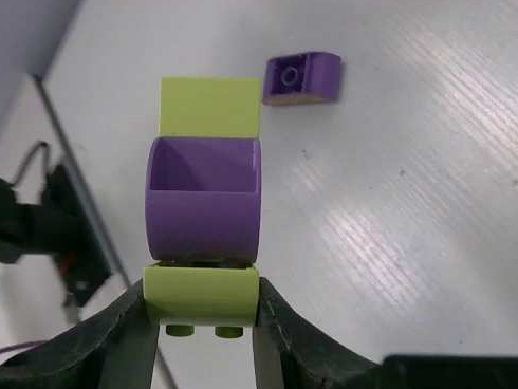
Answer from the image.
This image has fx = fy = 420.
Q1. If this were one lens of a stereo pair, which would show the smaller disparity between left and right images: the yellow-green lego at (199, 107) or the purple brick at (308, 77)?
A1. the purple brick

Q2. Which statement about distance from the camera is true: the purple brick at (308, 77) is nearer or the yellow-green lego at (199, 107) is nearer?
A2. the yellow-green lego is nearer

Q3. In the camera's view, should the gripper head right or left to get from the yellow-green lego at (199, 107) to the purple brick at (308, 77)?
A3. right

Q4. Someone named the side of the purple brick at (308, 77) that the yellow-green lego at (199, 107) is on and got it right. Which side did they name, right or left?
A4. left

